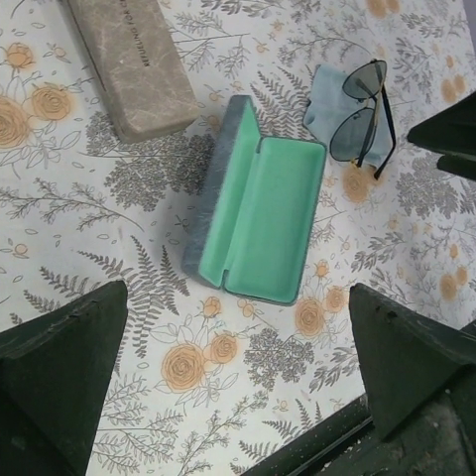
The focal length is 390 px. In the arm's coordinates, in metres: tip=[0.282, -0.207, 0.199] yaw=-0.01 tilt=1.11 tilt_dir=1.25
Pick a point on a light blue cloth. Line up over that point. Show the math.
Light blue cloth: at (332, 106)
Where the gripper would land: (114, 296)
Error right in the picture ~ 0.236 m
Error up in the picture ~ 0.225 m
Picture right, in the arm's axes = (cos(yaw), sin(yaw)) = (cos(-0.01), sin(-0.01)) = (1.000, -0.010)
Picture up, in the arm's axes = (-sin(yaw), cos(yaw)) = (0.010, 1.000)
Move = error right * picture right + error up * picture up = 0.236 * (1.000, -0.010) + 0.225 * (0.010, 1.000) = (0.238, 0.223) m
Goal = tip + move = (0.282, -0.207) + (0.238, 0.223) = (0.520, 0.016) m
Distance to move = sqrt(0.238**2 + 0.223**2) = 0.326 m
Lined up before moving (within 0.02 m)? 0.326 >= 0.02, so no
